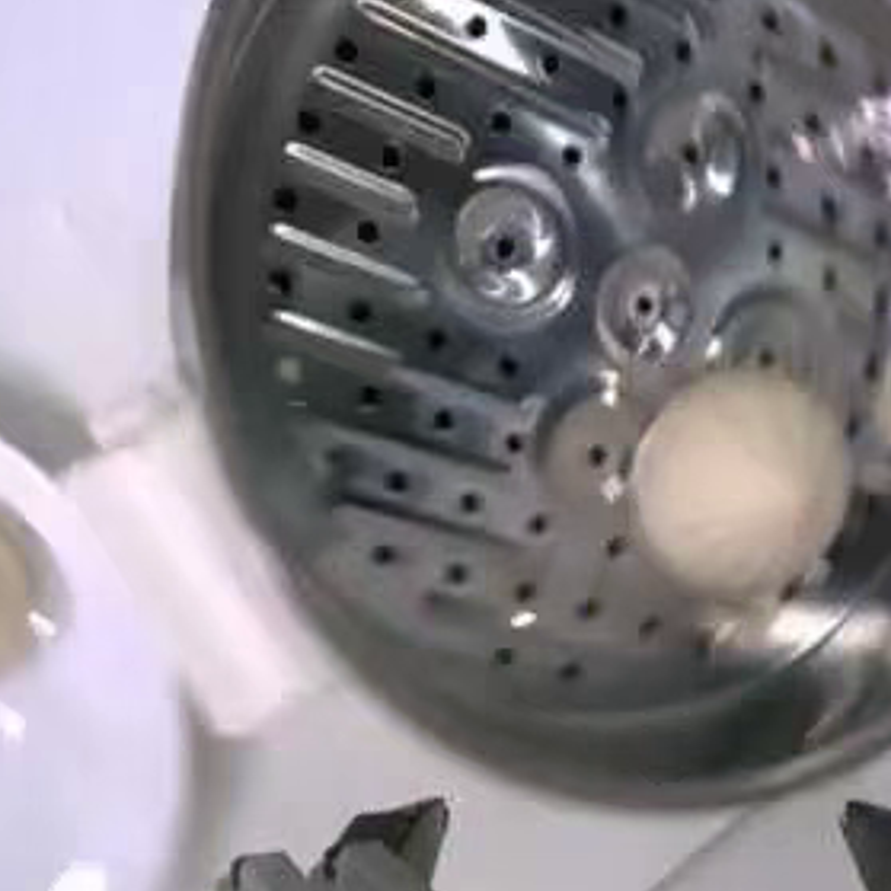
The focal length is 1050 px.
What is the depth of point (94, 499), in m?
0.251
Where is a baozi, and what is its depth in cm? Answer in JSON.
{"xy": [736, 483], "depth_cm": 32.9}
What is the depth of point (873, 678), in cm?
34.4
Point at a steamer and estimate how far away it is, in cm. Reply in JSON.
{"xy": [653, 336], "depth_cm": 35.3}
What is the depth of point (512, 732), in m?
0.306
